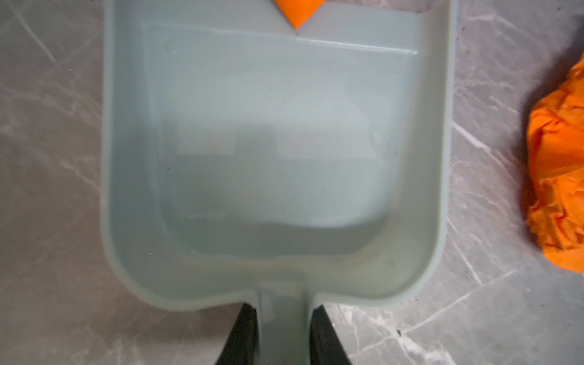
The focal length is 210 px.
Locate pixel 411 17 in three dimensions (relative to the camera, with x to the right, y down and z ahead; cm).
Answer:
(5.2, -6.8, 9.5)

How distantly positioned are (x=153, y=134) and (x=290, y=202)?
6.2 centimetres

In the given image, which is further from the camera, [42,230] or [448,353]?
[448,353]

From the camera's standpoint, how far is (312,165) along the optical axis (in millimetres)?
95

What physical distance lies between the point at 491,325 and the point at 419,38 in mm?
145

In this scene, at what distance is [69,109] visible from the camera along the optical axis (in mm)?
81

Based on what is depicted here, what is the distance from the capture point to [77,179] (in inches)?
3.32

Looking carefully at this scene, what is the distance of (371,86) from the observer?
0.10 metres

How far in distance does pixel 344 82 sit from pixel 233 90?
47 millimetres

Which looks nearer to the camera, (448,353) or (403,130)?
(403,130)

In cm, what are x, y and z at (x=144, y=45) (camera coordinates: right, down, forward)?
(-5.7, -4.9, 8.0)

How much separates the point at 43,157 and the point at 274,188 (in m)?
0.09

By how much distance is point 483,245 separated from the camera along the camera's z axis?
0.383 feet

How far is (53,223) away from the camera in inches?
3.35

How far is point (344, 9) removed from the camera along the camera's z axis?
89mm

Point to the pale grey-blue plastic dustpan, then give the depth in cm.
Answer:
(282, 156), 9.3 cm

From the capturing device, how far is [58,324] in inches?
3.56
